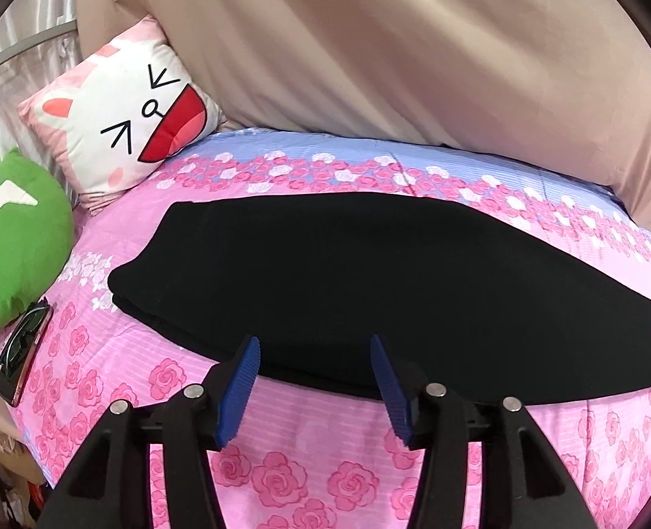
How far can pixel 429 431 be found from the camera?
2.54 inches

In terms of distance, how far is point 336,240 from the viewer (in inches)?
10.57

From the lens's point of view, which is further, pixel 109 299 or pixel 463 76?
pixel 463 76

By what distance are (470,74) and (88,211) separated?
2.390 feet

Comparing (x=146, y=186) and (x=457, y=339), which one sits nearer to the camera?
(x=457, y=339)

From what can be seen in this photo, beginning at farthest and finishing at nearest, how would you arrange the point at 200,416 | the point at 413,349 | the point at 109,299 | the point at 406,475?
the point at 109,299, the point at 413,349, the point at 406,475, the point at 200,416

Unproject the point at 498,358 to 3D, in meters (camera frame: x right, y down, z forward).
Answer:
(0.147, 0.077, 0.182)

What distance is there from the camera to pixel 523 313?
0.206 m

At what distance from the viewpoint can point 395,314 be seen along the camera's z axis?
0.706 feet

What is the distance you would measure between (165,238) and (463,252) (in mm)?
329

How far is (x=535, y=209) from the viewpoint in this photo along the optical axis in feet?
1.129

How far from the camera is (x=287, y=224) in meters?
0.279

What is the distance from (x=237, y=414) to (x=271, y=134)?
1.833ft

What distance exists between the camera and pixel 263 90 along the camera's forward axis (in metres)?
0.434

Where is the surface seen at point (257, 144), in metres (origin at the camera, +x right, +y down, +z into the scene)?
(-0.136, -0.245, 0.496)

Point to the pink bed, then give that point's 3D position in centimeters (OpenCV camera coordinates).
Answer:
[273,474], at (-3.4, 14.2, 13.8)

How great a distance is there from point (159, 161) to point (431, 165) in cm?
53.4

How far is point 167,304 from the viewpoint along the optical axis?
0.671 feet
